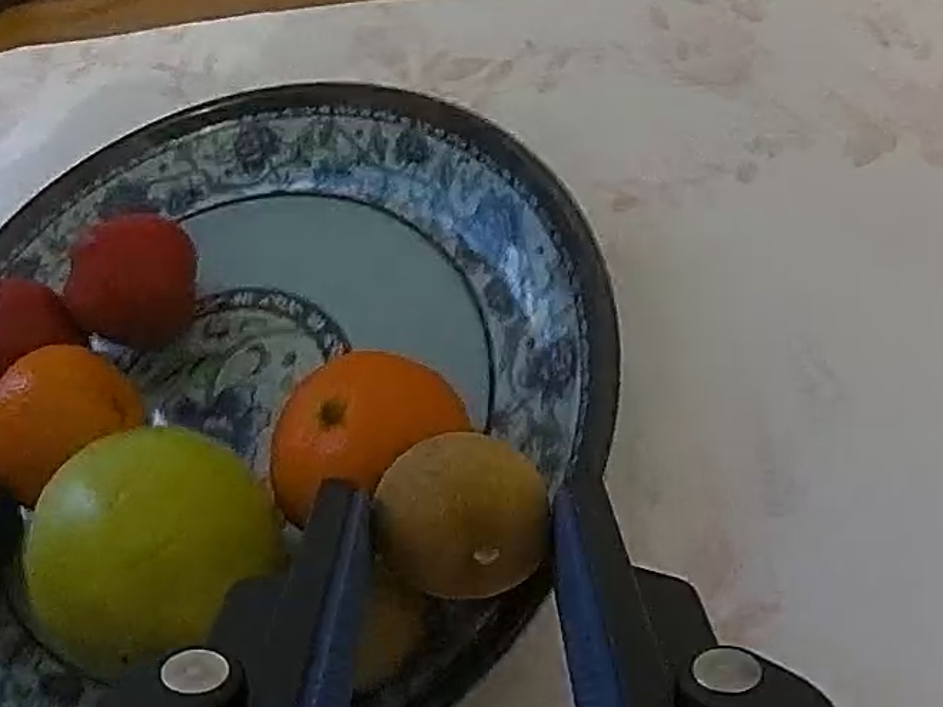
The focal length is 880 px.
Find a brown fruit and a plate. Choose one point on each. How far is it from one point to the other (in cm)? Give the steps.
Brown fruit: at (461, 503), depth ~ 11.3 cm
Plate: at (349, 218), depth ~ 20.8 cm
Offset across the image ~ 5.1 cm
Depth offset = 20.8 - 11.3 = 9.5 cm
Total distance = sqrt(offset across the image**2 + depth offset**2) = sqrt(5.1**2 + 9.5**2) = 10.8 cm
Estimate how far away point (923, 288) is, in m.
0.165
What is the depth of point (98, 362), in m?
0.162
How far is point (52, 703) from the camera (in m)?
0.143
